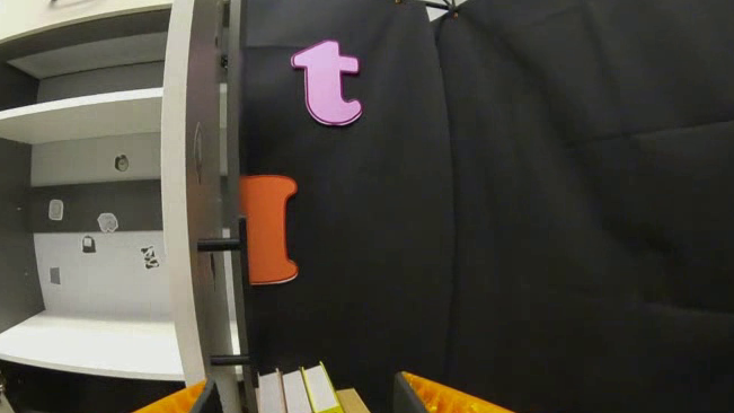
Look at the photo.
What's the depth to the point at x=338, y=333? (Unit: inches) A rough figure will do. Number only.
32

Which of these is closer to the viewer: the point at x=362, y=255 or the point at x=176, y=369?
point at x=176, y=369

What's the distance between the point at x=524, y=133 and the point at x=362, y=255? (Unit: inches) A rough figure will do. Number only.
20

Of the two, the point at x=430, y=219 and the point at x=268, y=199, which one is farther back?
point at x=430, y=219

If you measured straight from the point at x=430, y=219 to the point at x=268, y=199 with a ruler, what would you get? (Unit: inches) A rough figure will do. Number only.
16

